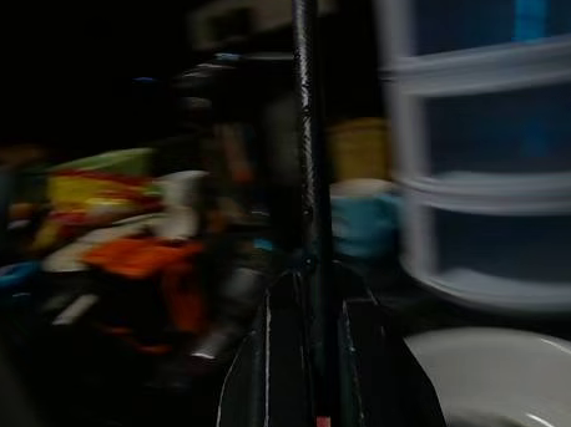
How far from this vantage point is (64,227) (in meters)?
0.843

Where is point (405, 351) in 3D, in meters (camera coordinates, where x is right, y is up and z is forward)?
(0.019, -0.021, 0.077)

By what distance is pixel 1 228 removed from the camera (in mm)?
887

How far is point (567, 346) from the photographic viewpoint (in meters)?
0.297

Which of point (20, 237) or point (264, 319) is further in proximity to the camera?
point (20, 237)

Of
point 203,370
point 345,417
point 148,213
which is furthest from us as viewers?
point 148,213

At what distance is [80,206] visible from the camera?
2.852 feet

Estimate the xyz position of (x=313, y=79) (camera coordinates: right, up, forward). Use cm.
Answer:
(0.5, 2.4, 8.9)

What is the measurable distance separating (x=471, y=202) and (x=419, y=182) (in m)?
0.054

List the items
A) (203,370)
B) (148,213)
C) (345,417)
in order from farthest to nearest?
(148,213), (203,370), (345,417)

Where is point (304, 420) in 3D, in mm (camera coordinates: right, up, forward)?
(3, -28, 68)

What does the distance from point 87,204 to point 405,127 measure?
599 mm

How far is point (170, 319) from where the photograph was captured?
47.0 cm

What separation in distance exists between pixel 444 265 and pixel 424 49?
209mm

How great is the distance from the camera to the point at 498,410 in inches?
11.35

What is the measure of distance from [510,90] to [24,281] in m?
0.746

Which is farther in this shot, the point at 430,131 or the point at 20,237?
the point at 20,237

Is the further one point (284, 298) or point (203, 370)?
point (203, 370)

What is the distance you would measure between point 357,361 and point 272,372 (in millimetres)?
13

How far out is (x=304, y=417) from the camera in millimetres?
69

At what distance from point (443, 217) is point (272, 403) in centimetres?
44.9

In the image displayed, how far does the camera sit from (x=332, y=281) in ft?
0.292

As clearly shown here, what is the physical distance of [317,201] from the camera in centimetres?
9.1
